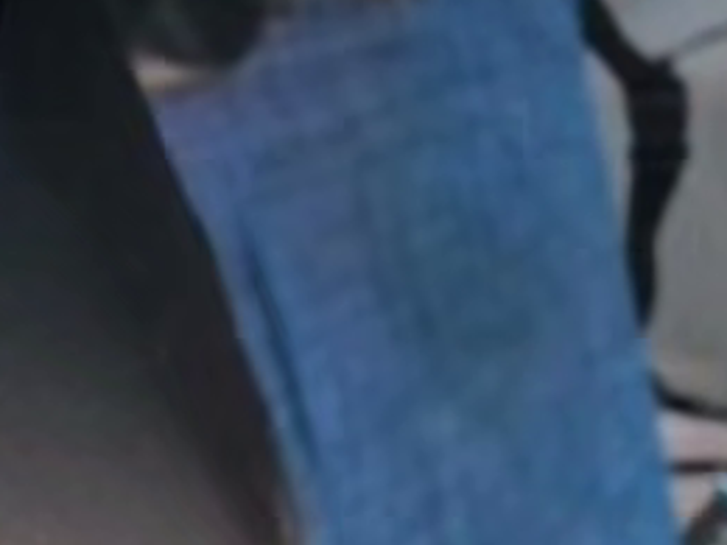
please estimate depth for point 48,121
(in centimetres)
Approximately 6.1cm.
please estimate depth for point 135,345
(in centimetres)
Approximately 7.2cm.
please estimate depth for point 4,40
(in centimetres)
Approximately 5.6cm.
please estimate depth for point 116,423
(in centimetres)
Approximately 7.6cm.
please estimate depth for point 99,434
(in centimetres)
Approximately 7.6cm.
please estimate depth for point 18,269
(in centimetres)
Approximately 6.5cm.
